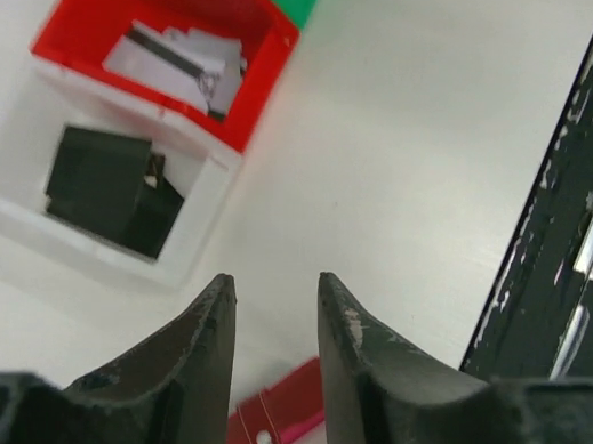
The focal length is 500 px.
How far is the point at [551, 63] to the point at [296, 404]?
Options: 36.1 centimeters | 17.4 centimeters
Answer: 36.1 centimeters
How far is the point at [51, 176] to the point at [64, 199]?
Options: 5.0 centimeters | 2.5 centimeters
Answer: 2.5 centimeters
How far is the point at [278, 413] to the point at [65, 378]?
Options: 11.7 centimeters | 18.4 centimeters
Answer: 18.4 centimeters
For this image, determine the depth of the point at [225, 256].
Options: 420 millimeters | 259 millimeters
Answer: 420 millimeters
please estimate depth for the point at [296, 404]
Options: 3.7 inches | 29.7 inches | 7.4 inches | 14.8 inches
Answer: 14.8 inches
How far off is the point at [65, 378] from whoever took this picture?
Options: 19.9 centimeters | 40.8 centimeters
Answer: 40.8 centimeters
